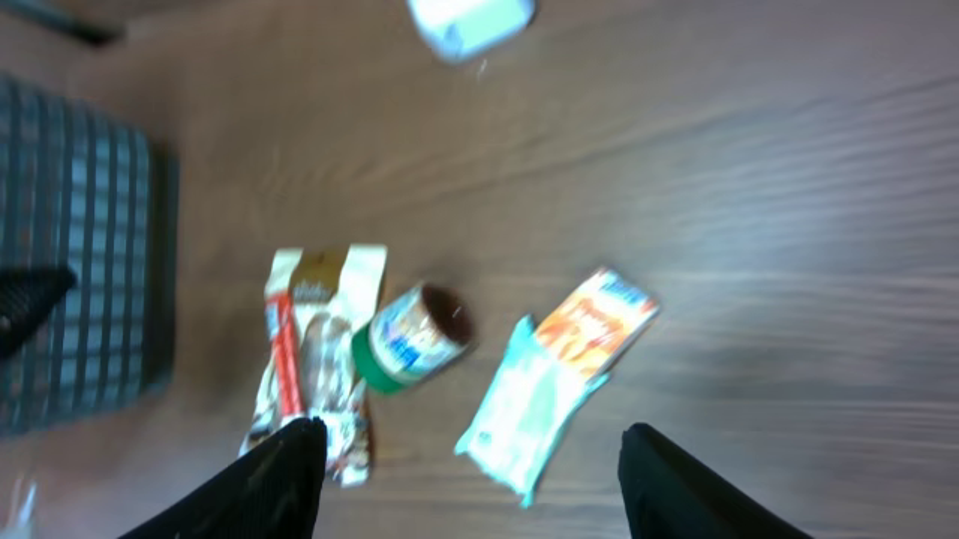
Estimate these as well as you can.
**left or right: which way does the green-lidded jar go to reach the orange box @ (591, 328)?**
Right

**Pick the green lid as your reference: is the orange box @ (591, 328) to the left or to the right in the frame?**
Right

